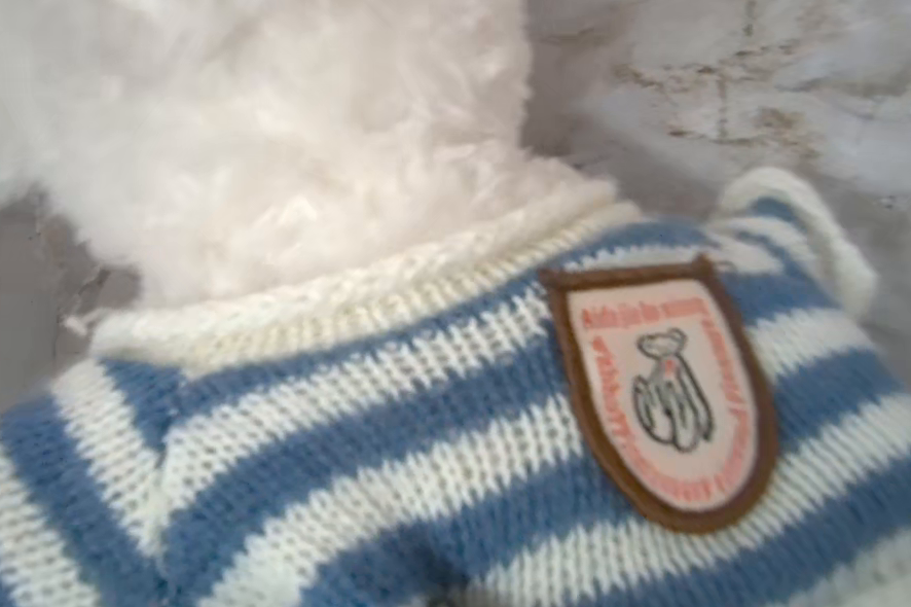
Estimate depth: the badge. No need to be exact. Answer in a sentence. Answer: From the lens, the badge is about 89mm away.
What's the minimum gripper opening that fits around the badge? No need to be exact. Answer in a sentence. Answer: For the badge, the width is 26mm.
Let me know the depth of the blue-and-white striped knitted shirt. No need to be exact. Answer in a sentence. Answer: The estimated depth of the blue-and-white striped knitted shirt from the camera is 90mm.
